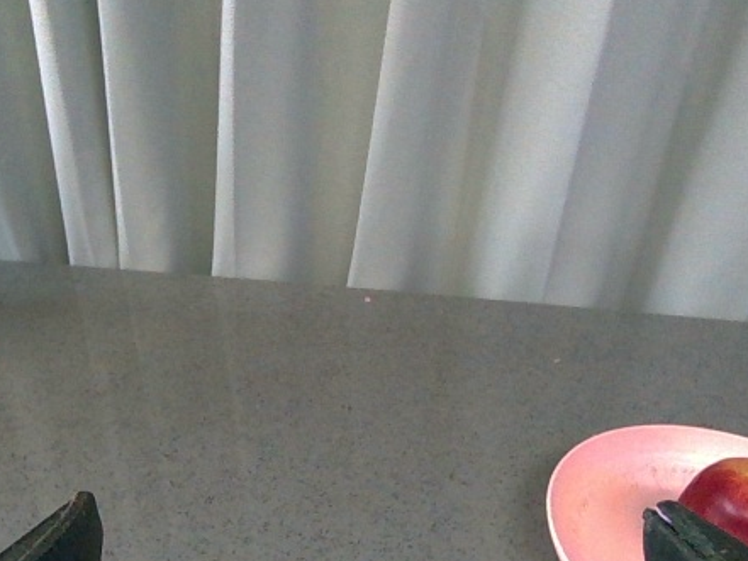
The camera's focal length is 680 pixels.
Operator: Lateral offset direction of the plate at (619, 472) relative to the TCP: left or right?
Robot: Right
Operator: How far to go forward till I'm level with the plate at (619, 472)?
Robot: 11.5 inches
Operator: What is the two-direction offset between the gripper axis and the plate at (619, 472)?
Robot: Right 8.2 inches and down 8.6 inches
